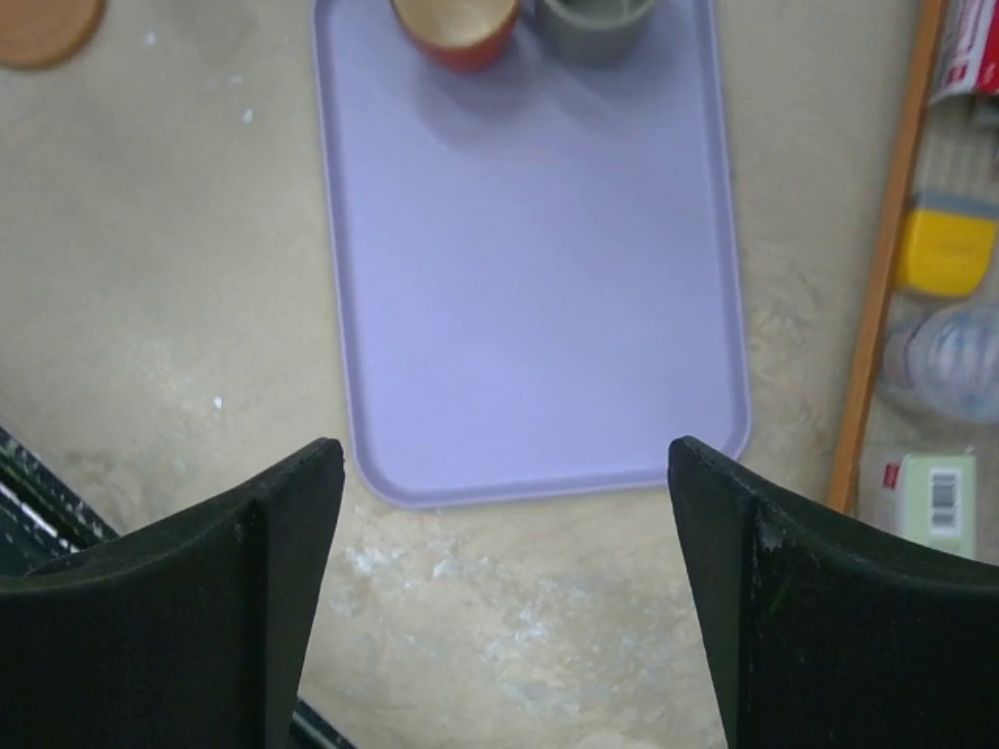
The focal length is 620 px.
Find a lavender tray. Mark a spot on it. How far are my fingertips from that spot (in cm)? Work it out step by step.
Where the fingertips would meet: pixel (505, 448), depth ~ 15.0 cm
Lavender tray: pixel (531, 280), depth ~ 34.8 cm
Forward = object depth - fingertip depth = 34.8 - 15.0 = 19.8 cm
Right of the fingertips ~ 1.3 cm
Down from the fingertips ~ -7.4 cm
Straight-line distance = sqrt(forward**2 + right**2 + down**2) = sqrt(19.8**2 + 1.3**2 + (-7.4)**2) = 21.2 cm
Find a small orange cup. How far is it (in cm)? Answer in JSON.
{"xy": [451, 30], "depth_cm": 29.2}
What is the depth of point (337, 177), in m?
0.34
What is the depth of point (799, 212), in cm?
34.8
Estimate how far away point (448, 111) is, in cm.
34.5
